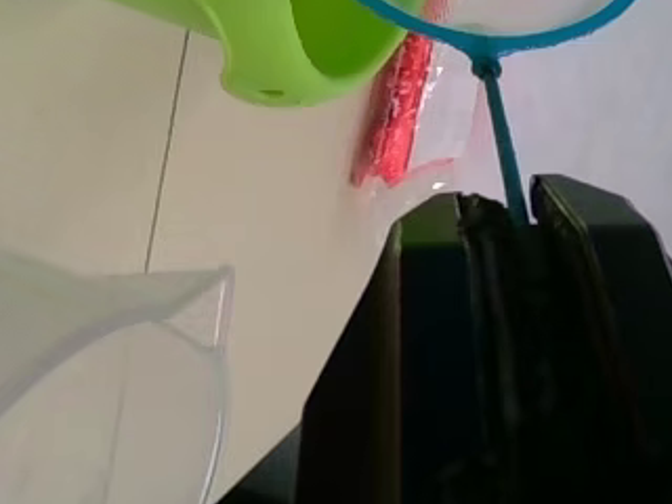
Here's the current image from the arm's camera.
the surface at (334, 400) to the surface at (668, 135) straight line ... 25.8 inches
the surface at (334, 400) depth ... 2.6 inches
the surface at (213, 173) depth (from camera) ... 13.2 inches
